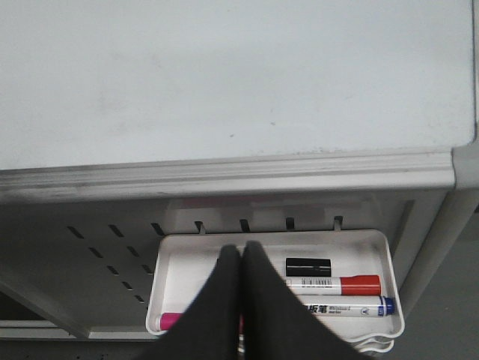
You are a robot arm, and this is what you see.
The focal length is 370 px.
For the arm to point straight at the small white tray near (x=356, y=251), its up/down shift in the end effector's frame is 10.8 centimetres down.
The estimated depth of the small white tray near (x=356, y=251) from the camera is 32.3 centimetres.
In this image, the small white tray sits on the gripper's right.
